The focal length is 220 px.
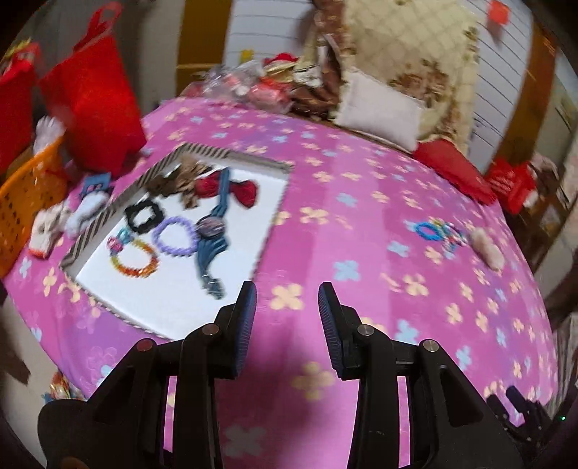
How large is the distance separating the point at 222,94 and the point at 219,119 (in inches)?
9.46

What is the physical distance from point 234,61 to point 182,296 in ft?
4.176

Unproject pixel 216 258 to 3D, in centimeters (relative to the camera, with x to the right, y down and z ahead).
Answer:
(-8.2, 2.7, 25.7)

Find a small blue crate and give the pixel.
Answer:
[96,182]

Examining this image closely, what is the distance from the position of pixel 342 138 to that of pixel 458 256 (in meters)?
0.499

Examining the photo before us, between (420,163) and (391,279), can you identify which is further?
(420,163)

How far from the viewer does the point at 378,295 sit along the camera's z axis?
0.864 ft

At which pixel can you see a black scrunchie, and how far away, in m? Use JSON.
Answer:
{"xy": [143, 215], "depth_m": 0.277}

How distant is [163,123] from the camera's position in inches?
19.92

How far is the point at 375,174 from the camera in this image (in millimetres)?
510

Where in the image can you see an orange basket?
(25, 195)

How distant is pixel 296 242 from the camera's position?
30.2cm

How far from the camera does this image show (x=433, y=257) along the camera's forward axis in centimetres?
33.7

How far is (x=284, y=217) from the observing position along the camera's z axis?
13.11 inches

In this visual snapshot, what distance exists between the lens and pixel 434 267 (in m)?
0.319

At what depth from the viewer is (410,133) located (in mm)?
837

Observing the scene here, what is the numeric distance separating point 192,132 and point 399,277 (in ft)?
1.857

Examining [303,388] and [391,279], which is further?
[391,279]

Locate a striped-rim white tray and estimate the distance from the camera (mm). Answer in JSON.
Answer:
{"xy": [282, 188], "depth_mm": 383}

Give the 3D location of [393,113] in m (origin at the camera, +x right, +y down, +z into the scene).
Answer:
(0.501, -0.570, 0.827)
